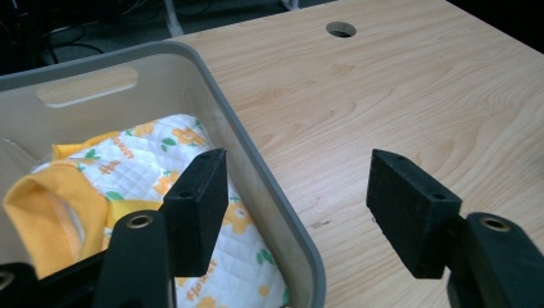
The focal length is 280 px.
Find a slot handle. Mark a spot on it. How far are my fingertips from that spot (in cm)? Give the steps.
Where the fingertips would meet: pixel (295, 172), depth ≈ 11.4 cm
Slot handle: pixel (86, 86), depth ≈ 25.3 cm
Forward = object depth - fingertip depth = 25.3 - 11.4 = 13.9 cm
Right of the fingertips ≈ -17.9 cm
Down from the fingertips ≈ -6.9 cm
Distance = √(forward² + right² + down²) = √(13.9² + (-17.9)² + (-6.9)²) = 23.7 cm
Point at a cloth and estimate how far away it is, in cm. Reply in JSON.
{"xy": [146, 154], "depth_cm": 24.3}
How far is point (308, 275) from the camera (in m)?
0.156
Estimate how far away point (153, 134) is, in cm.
24.7
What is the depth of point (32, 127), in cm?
25.2
